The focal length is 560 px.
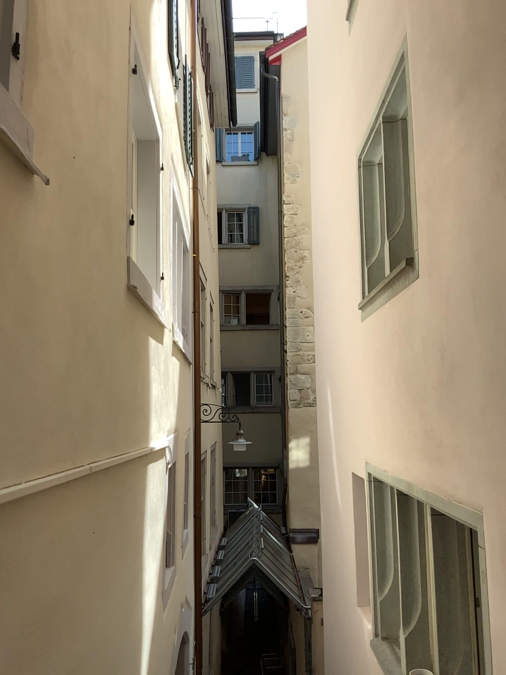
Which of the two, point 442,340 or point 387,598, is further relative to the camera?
point 387,598

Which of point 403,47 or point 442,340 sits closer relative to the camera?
point 442,340

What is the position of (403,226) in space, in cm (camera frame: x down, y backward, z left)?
(-70, -363, -96)

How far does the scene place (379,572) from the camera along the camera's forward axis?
15.1ft

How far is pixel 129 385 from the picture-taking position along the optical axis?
10.1 ft

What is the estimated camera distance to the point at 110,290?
2658mm

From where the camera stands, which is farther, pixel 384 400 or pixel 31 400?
pixel 384 400

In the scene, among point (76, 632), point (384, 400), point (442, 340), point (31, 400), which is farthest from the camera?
point (384, 400)

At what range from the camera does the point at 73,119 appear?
2.14 m

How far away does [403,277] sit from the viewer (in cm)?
345

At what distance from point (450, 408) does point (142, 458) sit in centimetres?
180

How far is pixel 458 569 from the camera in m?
2.57

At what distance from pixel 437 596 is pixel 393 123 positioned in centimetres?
296

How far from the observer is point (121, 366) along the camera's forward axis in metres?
2.90

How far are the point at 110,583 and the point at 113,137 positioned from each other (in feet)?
6.87

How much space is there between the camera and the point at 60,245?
198cm

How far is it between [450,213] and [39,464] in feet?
6.65

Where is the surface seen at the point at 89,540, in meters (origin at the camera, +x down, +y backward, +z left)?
(0.83, -2.26, 0.66)

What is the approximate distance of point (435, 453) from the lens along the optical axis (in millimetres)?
2863

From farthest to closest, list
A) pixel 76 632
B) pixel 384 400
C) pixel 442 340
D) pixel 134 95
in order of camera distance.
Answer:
pixel 134 95 → pixel 384 400 → pixel 442 340 → pixel 76 632

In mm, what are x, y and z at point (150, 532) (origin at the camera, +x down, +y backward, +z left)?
(1228, -3502, 648)

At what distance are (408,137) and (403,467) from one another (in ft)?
6.45

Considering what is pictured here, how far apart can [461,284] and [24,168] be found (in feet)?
5.98
